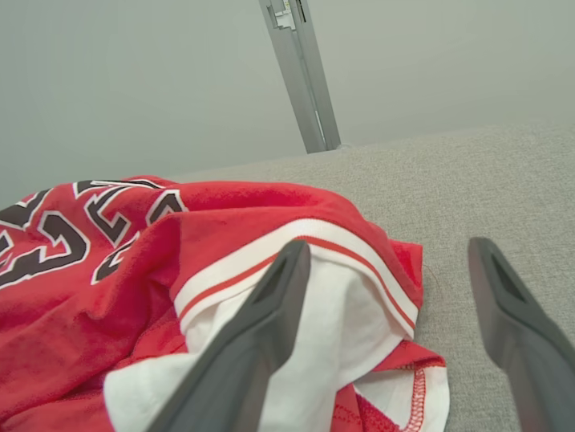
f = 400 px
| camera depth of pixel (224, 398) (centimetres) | 6.9 |
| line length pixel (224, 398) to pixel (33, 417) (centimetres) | 15.8 |
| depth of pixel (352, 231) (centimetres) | 17.1 |
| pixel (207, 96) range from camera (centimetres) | 78.2 |
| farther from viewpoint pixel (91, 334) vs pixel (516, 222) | pixel (516, 222) |
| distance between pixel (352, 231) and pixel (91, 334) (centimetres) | 12.7 |
